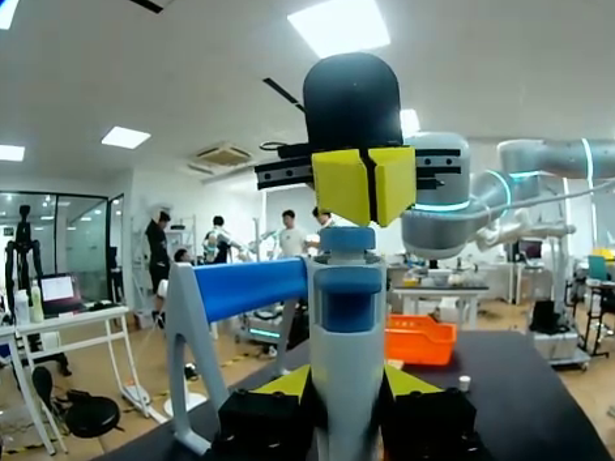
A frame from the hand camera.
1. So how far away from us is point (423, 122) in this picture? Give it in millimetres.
3154 millimetres
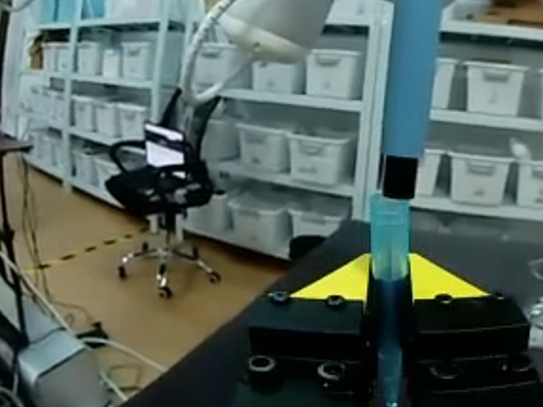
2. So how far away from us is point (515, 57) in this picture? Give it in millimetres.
1762 millimetres
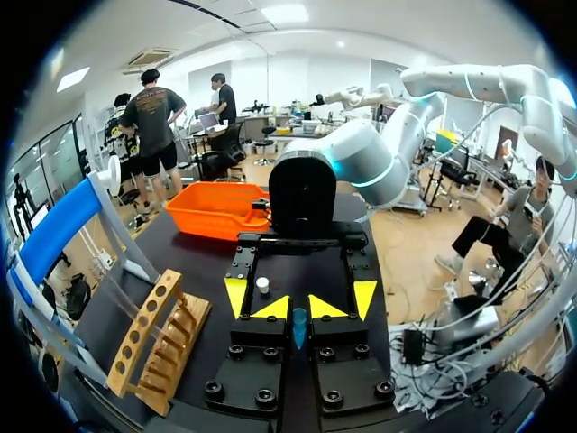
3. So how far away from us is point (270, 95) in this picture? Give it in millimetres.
4088 millimetres
